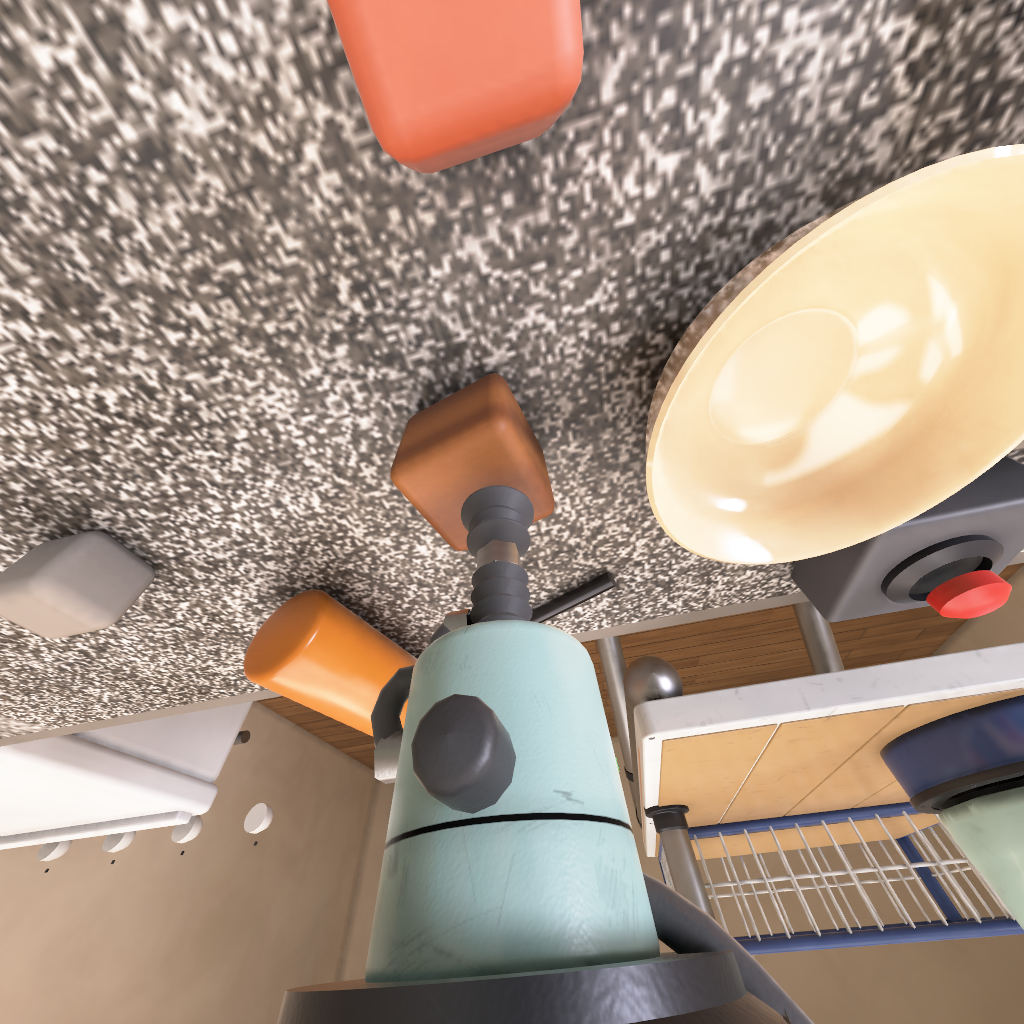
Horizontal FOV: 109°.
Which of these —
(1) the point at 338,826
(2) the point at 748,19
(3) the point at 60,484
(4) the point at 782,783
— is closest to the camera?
(2) the point at 748,19

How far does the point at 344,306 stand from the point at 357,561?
15.1 cm

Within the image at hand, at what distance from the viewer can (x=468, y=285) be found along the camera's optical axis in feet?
0.467

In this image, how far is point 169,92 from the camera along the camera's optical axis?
107 millimetres

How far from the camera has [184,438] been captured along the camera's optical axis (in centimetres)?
17.6

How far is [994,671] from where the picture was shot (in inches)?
10.13

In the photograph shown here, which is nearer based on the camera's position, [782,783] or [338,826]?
[782,783]

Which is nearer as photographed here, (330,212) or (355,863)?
(330,212)

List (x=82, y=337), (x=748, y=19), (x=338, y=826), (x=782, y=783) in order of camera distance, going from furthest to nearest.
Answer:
1. (x=338, y=826)
2. (x=782, y=783)
3. (x=82, y=337)
4. (x=748, y=19)

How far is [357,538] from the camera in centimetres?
22.5

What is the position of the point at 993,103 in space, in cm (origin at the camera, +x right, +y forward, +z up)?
(15.6, 11.8, 13.2)

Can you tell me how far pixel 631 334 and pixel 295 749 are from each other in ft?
10.653

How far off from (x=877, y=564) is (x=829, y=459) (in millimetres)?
71

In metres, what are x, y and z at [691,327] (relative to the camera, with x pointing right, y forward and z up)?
(0.064, 0.129, 0.065)

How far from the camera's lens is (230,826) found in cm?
196.1

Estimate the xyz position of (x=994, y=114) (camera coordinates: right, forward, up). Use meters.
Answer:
(0.158, 0.120, 0.130)

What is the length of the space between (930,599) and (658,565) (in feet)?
0.454

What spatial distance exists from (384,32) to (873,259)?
16.7cm

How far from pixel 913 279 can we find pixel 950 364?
44 mm

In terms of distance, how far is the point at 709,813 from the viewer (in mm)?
471

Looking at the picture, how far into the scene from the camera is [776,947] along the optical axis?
0.431m

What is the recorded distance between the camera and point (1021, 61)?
112 millimetres

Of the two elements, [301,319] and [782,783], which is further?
[782,783]
